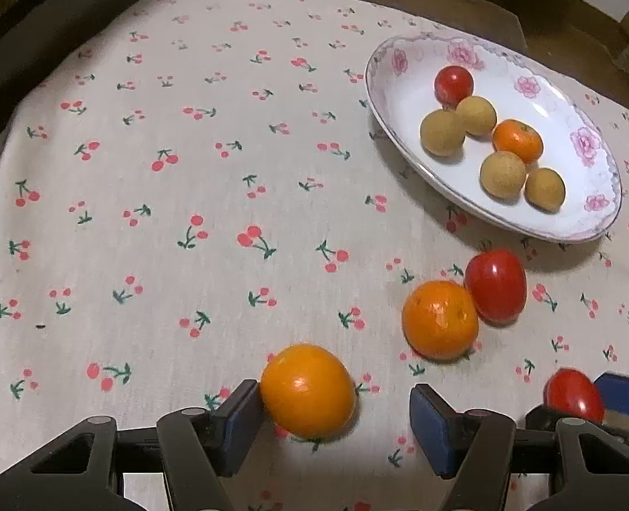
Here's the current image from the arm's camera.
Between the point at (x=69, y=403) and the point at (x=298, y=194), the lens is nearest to the point at (x=69, y=403).
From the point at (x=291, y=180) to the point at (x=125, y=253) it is 4 in.
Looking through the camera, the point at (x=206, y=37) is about 11 in away.
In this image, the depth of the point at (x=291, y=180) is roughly 9 in.
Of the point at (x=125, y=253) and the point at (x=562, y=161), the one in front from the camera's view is the point at (x=125, y=253).
